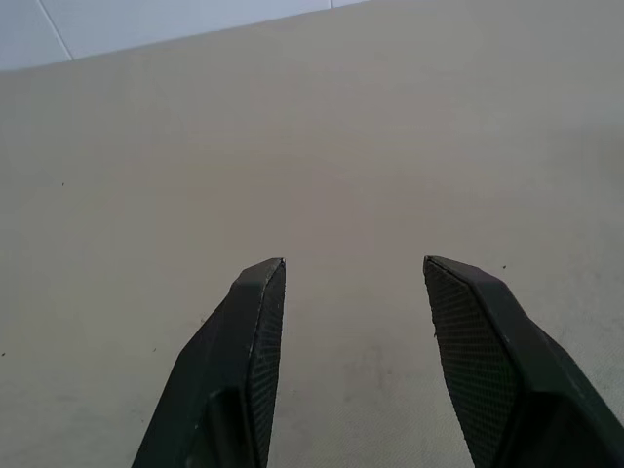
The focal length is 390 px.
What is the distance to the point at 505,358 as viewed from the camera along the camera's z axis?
0.062 meters

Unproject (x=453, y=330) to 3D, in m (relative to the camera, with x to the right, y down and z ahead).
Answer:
(0.031, 0.020, 0.083)

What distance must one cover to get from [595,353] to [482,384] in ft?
0.353

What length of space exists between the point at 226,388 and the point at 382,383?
79 millimetres

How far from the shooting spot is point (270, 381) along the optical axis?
0.074m

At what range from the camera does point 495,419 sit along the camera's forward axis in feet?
0.213

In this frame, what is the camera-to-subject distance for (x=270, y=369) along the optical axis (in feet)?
0.243

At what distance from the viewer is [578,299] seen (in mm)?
161

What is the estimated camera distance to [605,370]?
0.138 metres

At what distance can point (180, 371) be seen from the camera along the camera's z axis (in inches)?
2.46

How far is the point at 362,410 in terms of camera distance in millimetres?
122

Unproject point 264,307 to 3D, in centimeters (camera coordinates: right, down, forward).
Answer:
(-0.9, 1.4, 7.4)

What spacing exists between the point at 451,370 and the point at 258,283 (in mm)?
46

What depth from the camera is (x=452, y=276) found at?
8.3 centimetres

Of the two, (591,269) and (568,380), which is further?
(591,269)

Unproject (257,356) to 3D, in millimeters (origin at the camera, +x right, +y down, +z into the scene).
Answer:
(-9, 21, 66)

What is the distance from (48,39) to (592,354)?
2.181 ft
